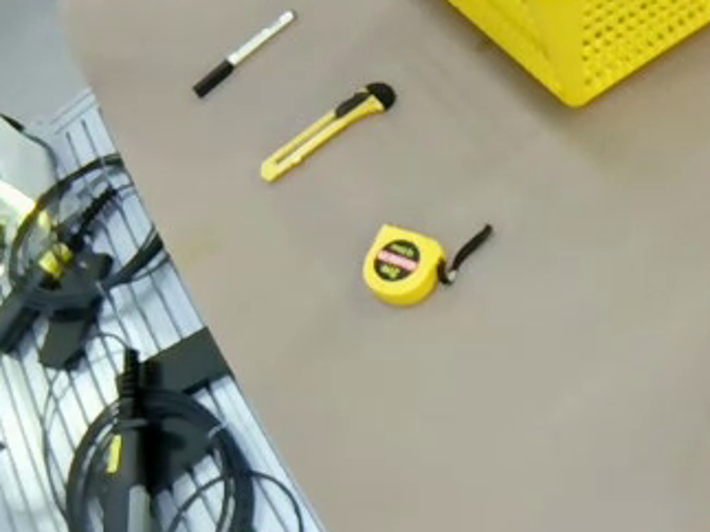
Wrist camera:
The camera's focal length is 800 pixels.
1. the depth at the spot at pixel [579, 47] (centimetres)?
58.3 cm
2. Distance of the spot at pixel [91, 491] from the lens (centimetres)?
81.5 cm
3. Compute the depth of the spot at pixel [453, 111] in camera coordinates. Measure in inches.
28.0 in
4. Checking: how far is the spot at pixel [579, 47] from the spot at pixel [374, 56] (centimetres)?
25.2 cm
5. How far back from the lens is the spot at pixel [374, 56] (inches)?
30.7 in
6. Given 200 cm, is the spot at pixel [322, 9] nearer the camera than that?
yes
